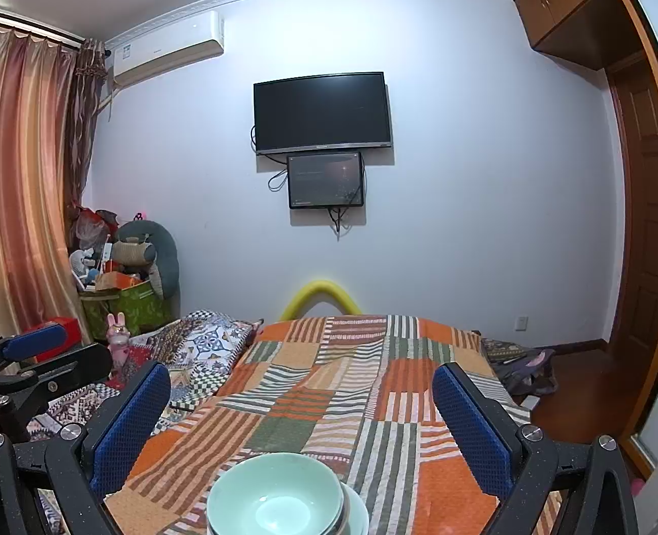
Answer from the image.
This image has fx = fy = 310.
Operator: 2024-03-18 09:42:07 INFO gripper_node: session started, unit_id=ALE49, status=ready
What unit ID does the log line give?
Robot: The log line gives the unit ID as ALE49.
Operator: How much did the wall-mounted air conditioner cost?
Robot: Can't tell from the photo.
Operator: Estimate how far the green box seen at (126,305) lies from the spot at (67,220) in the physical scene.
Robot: Roughly 0.87 m in a straight line.
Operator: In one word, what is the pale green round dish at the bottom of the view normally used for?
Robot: Eating
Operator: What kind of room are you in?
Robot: It looks like a bedroom with a patchwork-covered bed.
